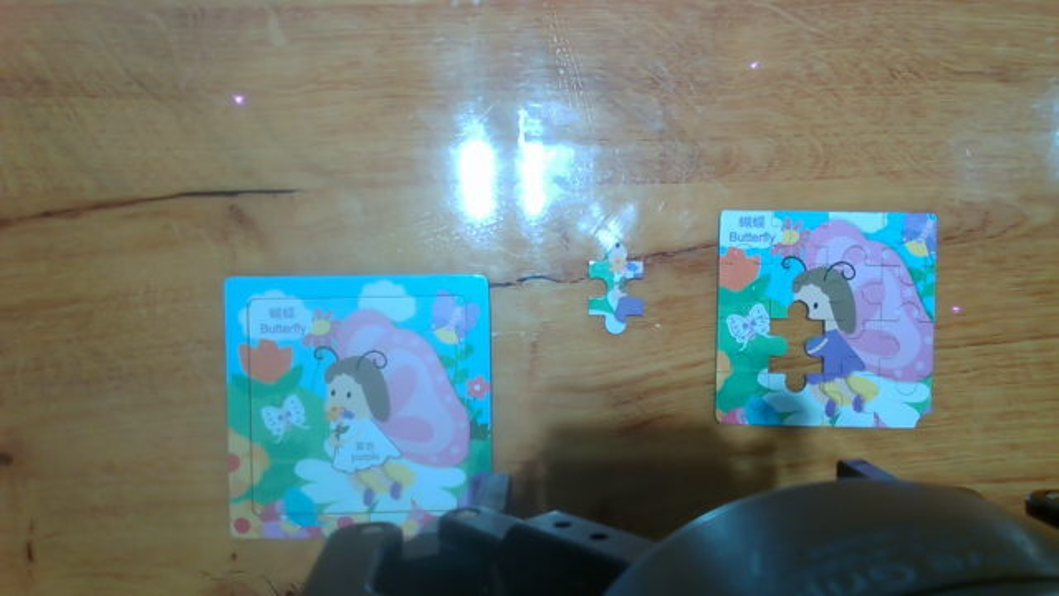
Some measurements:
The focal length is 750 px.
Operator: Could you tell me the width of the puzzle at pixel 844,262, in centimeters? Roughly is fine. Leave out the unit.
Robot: 12
